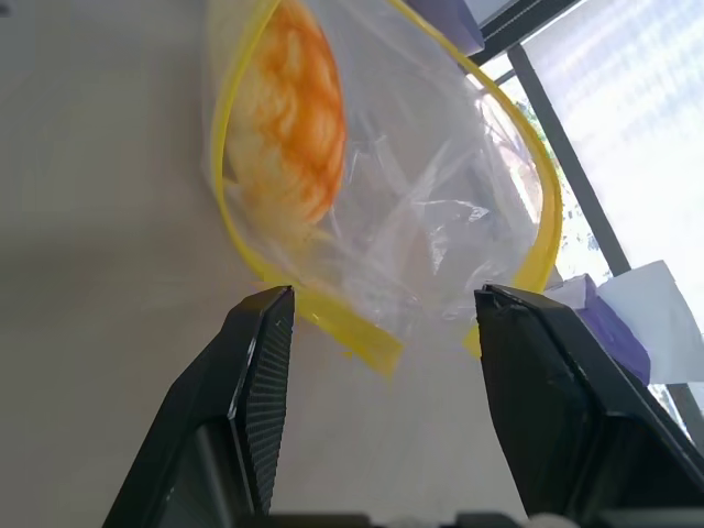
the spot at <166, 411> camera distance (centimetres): 6.2
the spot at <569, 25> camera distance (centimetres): 79.1
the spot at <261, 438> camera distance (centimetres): 6.8
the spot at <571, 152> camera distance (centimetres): 80.1
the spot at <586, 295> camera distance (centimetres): 39.4
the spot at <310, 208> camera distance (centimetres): 16.2
